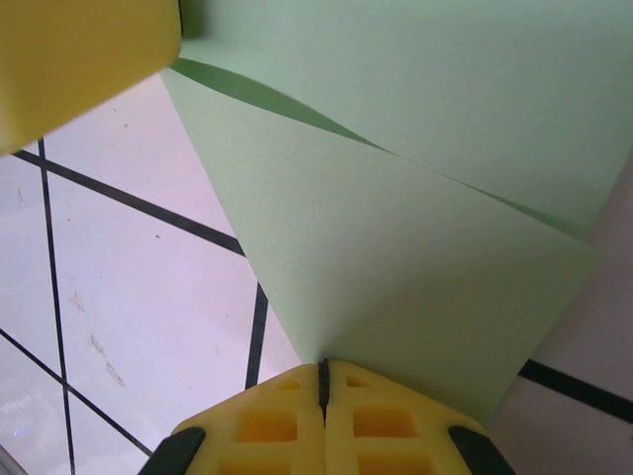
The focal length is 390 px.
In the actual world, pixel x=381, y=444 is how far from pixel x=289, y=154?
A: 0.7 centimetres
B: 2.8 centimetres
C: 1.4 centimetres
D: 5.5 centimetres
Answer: D
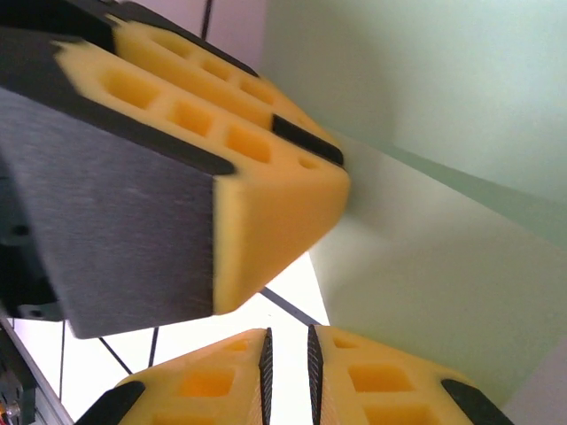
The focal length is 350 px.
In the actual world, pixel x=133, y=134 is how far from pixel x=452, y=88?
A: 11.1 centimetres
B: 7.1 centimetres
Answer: B
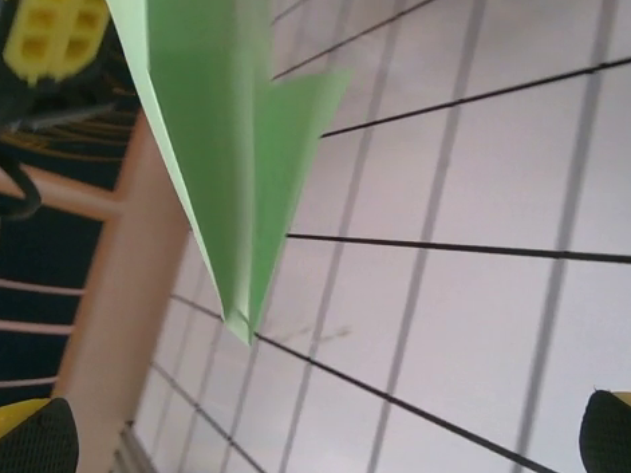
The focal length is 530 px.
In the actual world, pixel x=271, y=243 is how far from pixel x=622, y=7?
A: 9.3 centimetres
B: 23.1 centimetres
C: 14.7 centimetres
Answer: B
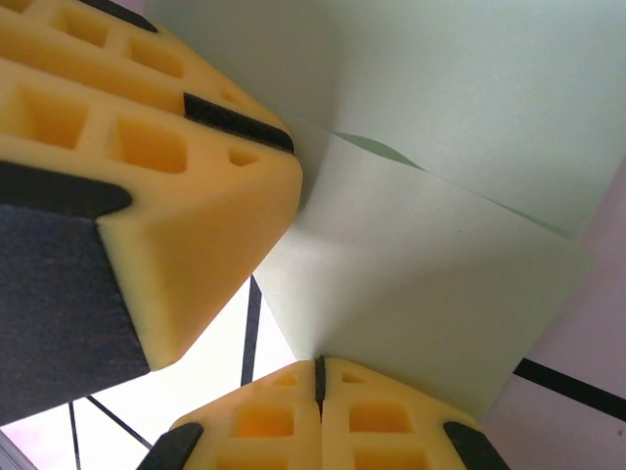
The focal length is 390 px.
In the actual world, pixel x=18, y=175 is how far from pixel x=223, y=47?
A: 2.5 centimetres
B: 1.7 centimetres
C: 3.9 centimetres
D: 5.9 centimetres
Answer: D
